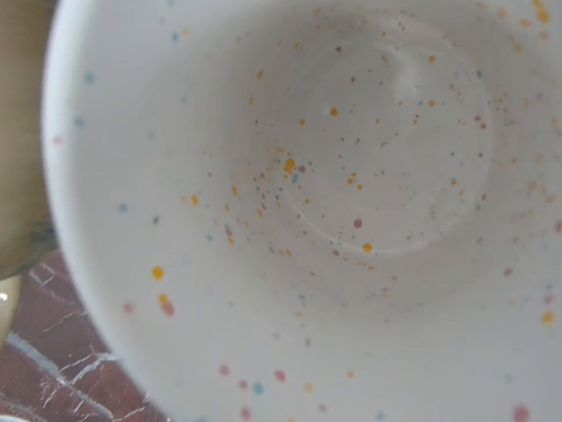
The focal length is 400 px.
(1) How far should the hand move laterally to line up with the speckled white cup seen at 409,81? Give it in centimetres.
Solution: 2.7 centimeters to the right.
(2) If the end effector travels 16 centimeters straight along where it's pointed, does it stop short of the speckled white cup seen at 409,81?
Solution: Nope.
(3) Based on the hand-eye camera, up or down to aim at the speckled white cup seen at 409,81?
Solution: Up.
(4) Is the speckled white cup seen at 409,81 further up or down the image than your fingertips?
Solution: Up.
